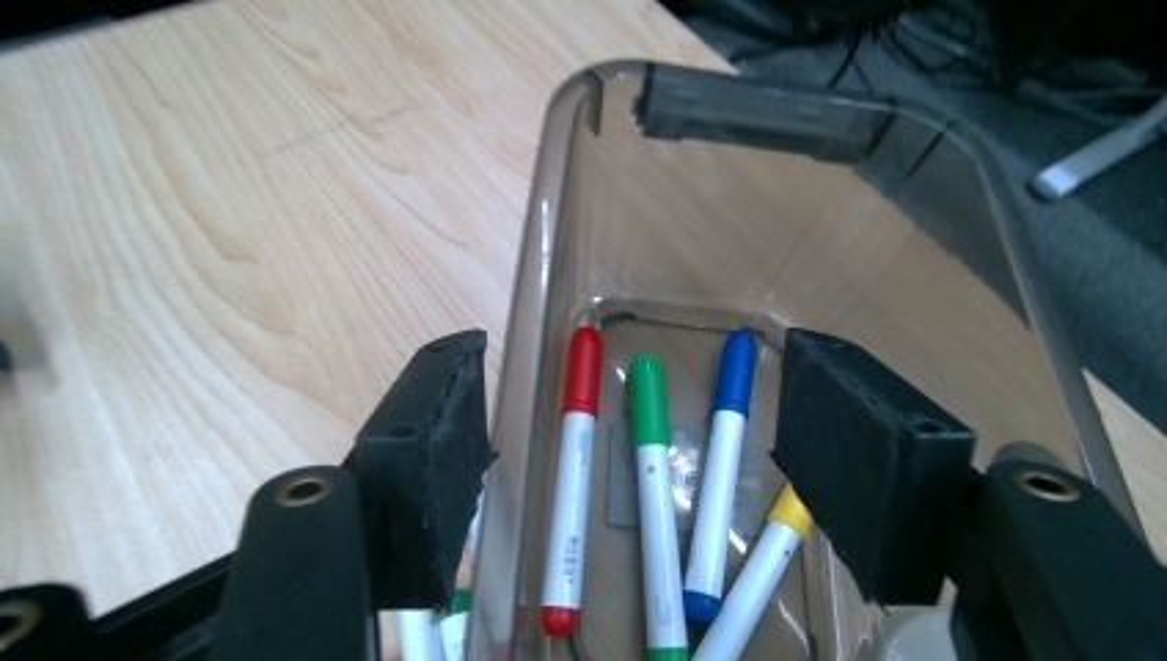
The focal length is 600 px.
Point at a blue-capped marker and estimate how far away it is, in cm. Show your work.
Pixel: (739, 353)
Endpoints: (698, 621), (739, 332)
Size in the image = sqrt((739 - 698)**2 + (621 - 332)**2) = 292 px
Actual size ~ 13.6 cm
Depth = focal length * actual size / size in the image = 600 * 13.6 / 292 = 27.9 cm
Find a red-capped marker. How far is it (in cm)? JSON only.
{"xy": [582, 397], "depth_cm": 27.0}
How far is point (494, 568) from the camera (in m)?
0.130
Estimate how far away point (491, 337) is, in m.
0.304
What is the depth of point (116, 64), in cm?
36.8
